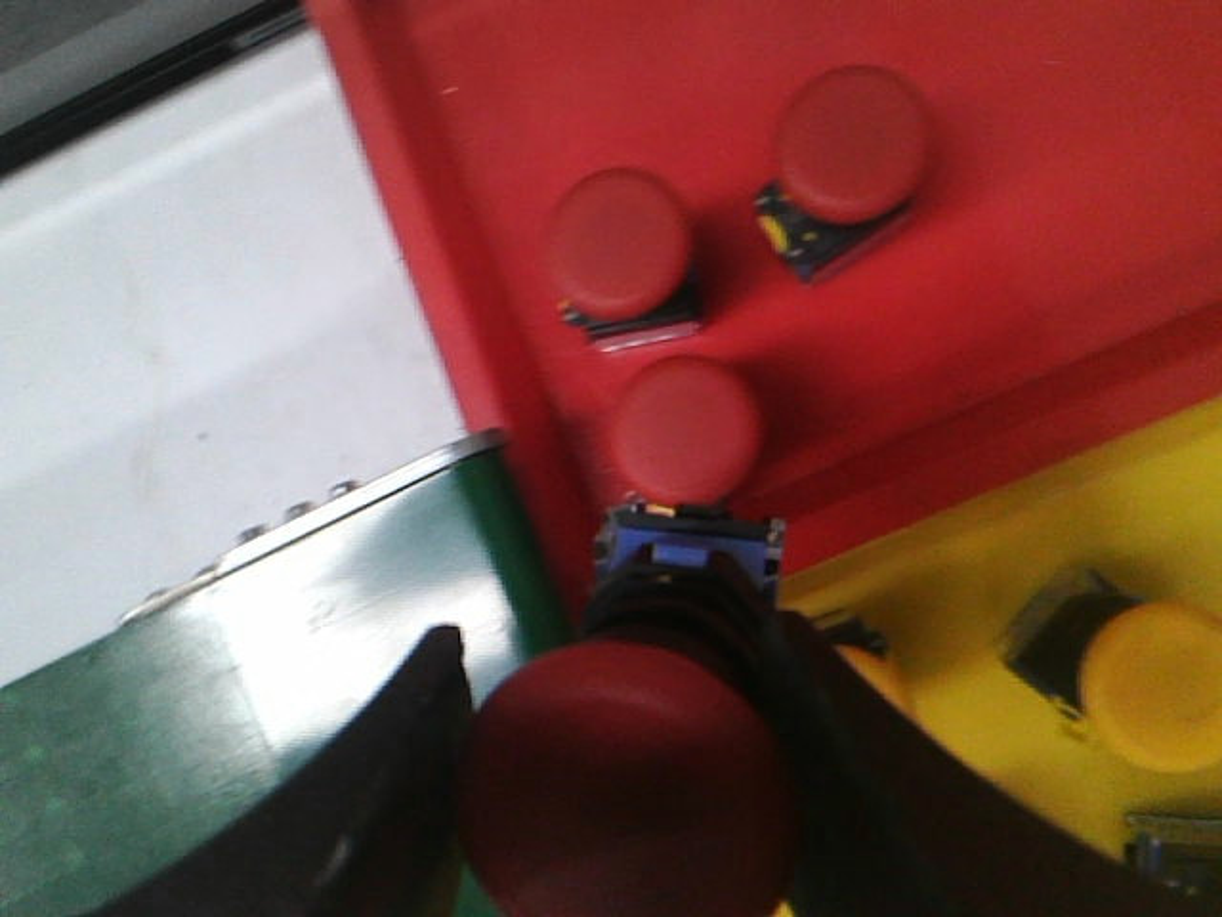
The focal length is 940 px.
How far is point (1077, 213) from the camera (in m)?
0.297
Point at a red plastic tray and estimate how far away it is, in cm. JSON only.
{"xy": [1037, 316], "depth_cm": 29.6}
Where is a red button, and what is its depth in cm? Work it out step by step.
Pixel: (854, 128)
Endpoints: (855, 67), (855, 222)
Apparent span = 222 - 67 = 155 px
Physical span ≈ 3.8 cm
Depth = focal length * physical span / apparent span = 940 * 3.8 / 155 = 23.0 cm
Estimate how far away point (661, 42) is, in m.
0.317
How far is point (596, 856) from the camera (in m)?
0.087
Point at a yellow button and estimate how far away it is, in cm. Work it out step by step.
Pixel: (1152, 667)
Endpoints: (1150, 604), (1150, 768)
Apparent span = 768 - 604 = 164 px
Physical span ≈ 3.7 cm
Depth = focal length * physical span / apparent span = 940 * 3.7 / 164 = 21.2 cm
